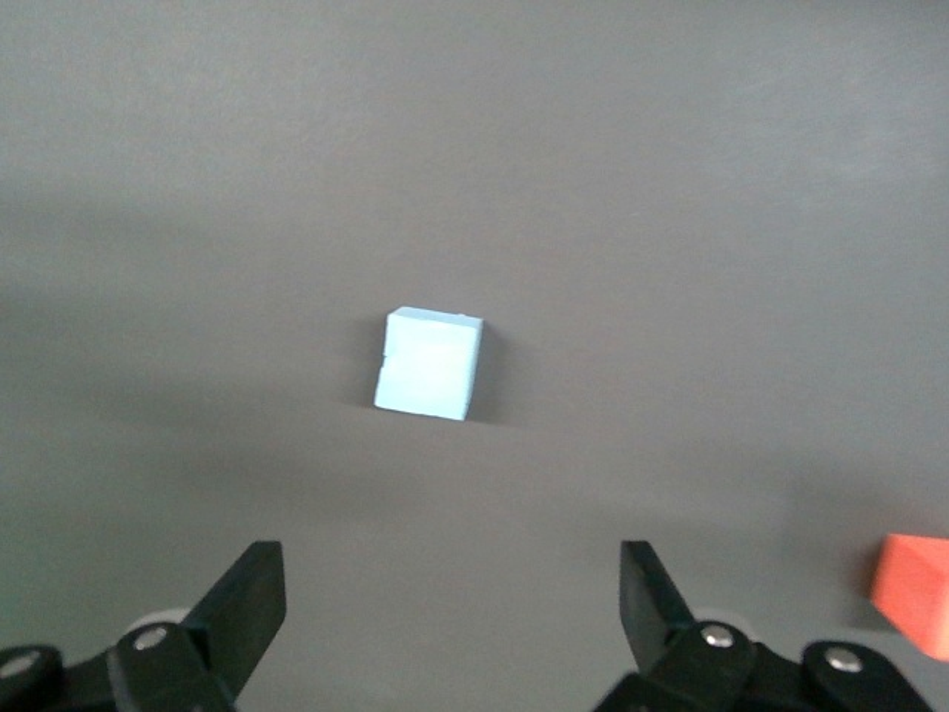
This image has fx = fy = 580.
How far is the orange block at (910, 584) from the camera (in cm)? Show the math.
Physical size ≈ 7.4 cm
Endpoints: (910, 536), (910, 640)
Apparent size = 640 − 536 = 104 px
Distance from the camera = focal length × physical size / apparent size = 580 × 7.4 / 104 = 41.3 cm
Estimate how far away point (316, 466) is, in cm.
44.4
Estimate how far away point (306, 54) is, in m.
0.386
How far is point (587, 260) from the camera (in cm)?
41.0
